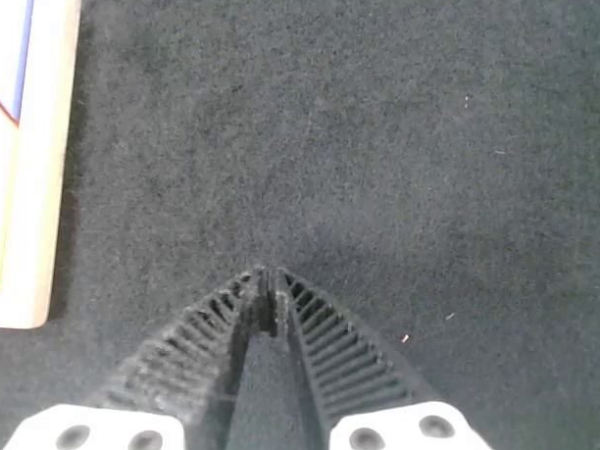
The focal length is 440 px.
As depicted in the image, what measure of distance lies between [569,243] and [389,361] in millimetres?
79

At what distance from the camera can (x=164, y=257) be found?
13.9cm

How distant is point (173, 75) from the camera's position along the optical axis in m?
0.14

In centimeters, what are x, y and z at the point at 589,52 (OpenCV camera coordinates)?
(9.2, -5.5, 13.9)

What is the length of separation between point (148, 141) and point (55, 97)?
33 millimetres

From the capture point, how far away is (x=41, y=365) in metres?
0.14

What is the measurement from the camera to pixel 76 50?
14.6 cm

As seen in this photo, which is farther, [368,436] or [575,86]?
[575,86]

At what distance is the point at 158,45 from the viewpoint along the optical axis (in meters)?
0.14

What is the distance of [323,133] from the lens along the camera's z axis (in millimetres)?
140

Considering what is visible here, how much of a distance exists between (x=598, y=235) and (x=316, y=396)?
0.10m

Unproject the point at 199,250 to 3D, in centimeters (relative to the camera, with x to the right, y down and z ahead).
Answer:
(-3.1, 0.8, 13.9)

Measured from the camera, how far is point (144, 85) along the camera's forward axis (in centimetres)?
14.4

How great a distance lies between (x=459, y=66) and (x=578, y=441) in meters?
0.12

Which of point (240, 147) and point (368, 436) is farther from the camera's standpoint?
point (240, 147)

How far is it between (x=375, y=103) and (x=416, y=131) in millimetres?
16

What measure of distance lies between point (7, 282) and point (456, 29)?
6.30 inches

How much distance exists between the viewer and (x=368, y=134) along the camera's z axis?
139mm

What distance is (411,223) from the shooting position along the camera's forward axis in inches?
5.37

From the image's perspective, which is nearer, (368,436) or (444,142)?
(368,436)

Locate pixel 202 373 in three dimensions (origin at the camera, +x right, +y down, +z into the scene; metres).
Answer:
(-0.020, 0.030, 0.090)
